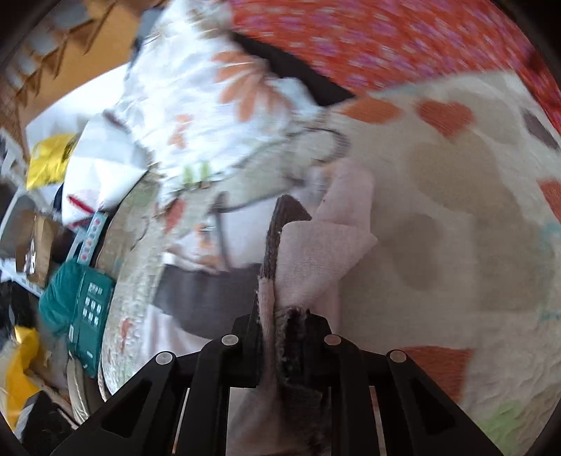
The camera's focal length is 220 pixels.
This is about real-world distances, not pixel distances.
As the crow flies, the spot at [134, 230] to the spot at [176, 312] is 0.485 m.
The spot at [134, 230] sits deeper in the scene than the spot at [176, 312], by 0.330 m.
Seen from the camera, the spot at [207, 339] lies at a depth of 0.207 m.
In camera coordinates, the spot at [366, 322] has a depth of 0.164 m.
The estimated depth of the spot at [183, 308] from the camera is 0.260 m.
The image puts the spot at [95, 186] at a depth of 0.545 m.
